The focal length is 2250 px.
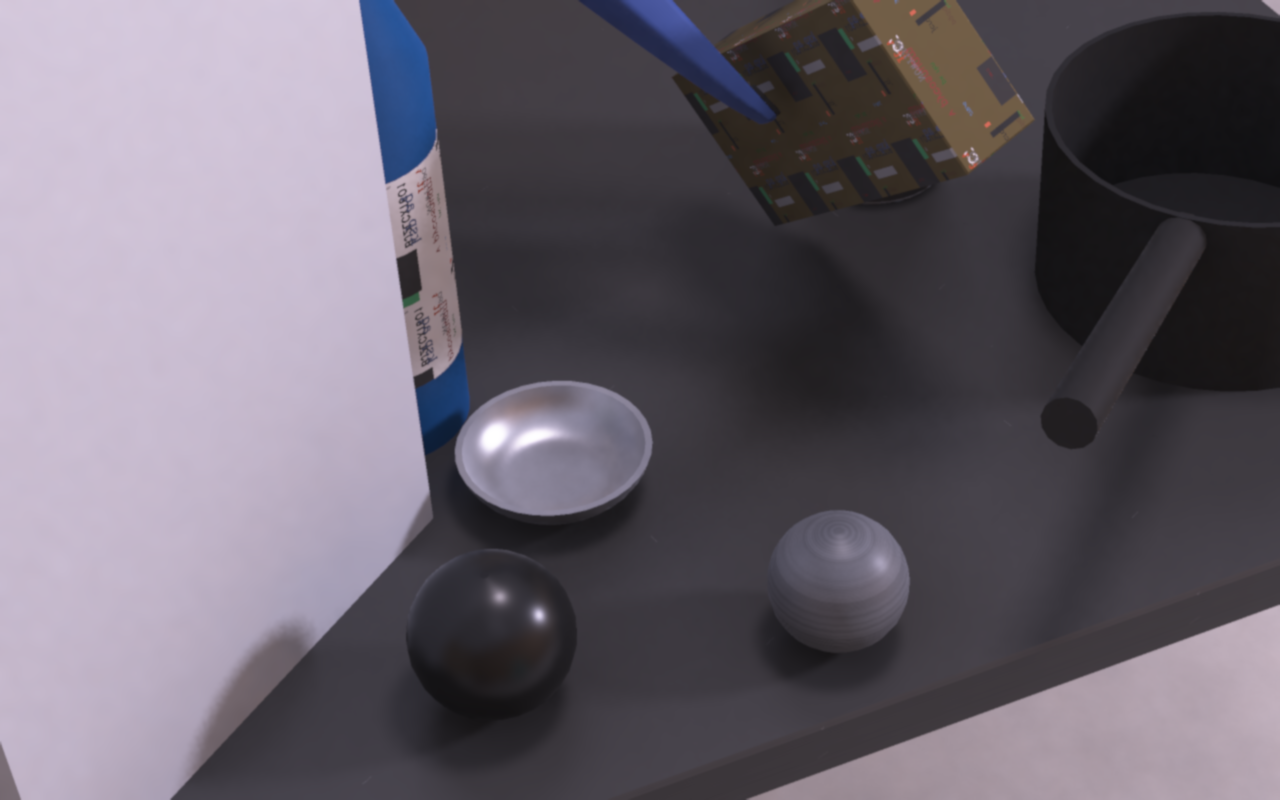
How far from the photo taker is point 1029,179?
44.90 inches

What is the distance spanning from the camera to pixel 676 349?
105.2cm

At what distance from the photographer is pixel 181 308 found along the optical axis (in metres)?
0.77

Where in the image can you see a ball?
(491, 634)

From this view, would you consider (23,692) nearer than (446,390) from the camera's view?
Yes

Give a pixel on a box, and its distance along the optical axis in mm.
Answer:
[860,102], 916 mm

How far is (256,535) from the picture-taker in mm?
858

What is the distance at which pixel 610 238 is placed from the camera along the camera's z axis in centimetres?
111.8

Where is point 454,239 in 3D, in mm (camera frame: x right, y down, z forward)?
(-93, -80, 1123)

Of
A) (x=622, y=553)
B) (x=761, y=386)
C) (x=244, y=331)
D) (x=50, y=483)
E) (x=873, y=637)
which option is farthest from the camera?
(x=761, y=386)

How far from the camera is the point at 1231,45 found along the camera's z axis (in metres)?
1.08

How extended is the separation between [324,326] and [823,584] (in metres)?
0.22

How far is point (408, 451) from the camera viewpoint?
0.94 metres

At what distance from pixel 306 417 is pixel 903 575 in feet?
0.79

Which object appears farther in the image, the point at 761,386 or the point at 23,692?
the point at 761,386

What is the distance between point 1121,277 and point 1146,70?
14.3 centimetres

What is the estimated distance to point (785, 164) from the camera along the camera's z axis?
3.319 feet

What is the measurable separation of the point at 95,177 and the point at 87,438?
0.09 metres

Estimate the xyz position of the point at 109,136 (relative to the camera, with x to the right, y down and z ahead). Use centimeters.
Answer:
(-16.8, -8.3, 70.9)
